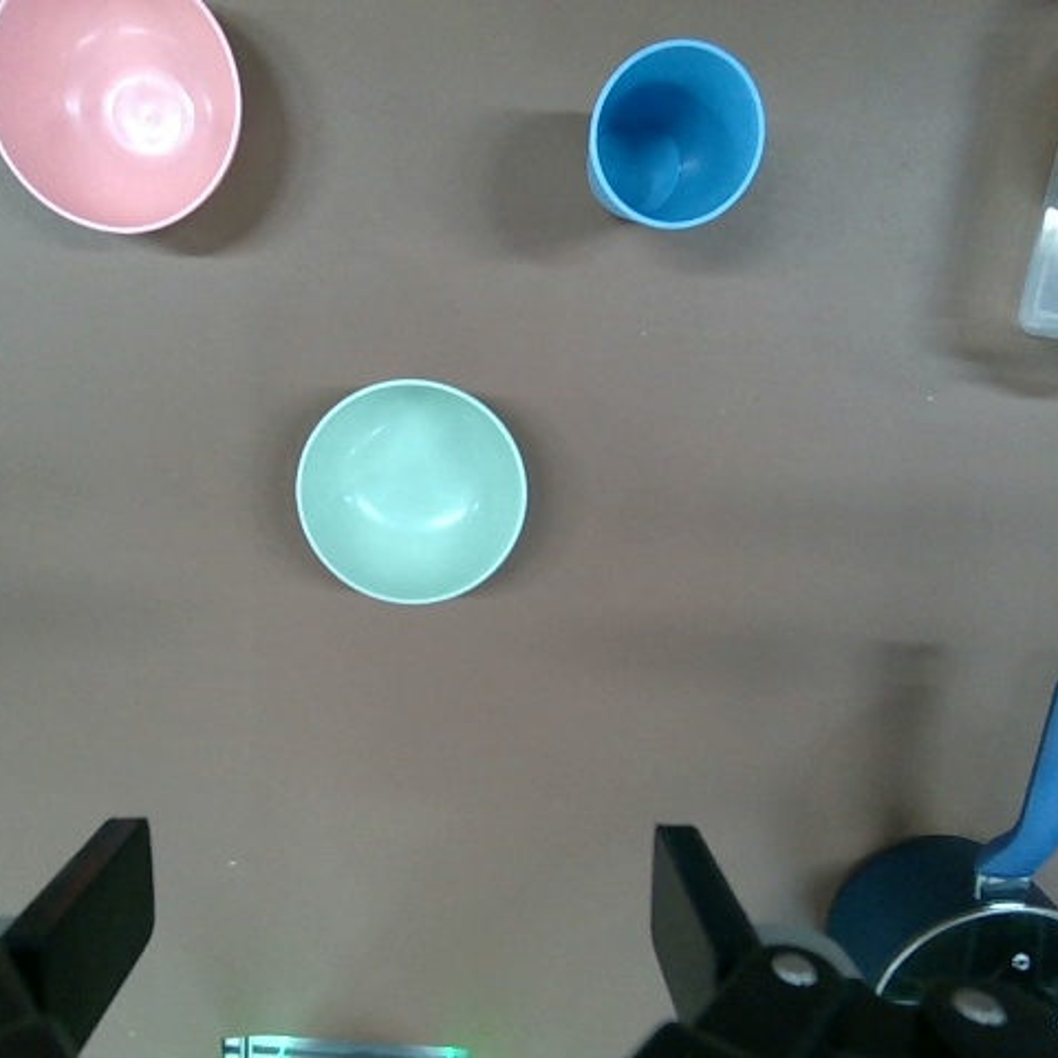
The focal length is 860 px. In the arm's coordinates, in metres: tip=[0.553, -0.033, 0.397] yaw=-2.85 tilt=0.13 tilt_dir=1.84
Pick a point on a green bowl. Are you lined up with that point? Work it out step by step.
Green bowl: pixel (408, 486)
Spot straight below the gripper: (444, 477)
Offset right in the image ≈ -0.023 m
Offset up in the image ≈ -0.006 m
Image right, in the arm's axes = (cos(yaw), sin(yaw)) = (cos(-2.85), sin(-2.85)) = (-0.958, -0.287)
Image up, in the arm's axes = (-sin(yaw), cos(yaw)) = (0.287, -0.958)
Move = offset right · image right + offset up · image up = -0.023 · (-0.958, -0.287) + (-0.006) · (0.287, -0.958) = (0.020, 0.012) m
Goal = tip + move = (0.553, -0.033) + (0.020, 0.012) = (0.573, -0.021) m
Length of the move = √(0.020² + 0.012²) = 0.023 m
Lined up (within 0.02 m)? 0.023 ≥ 0.02, so no
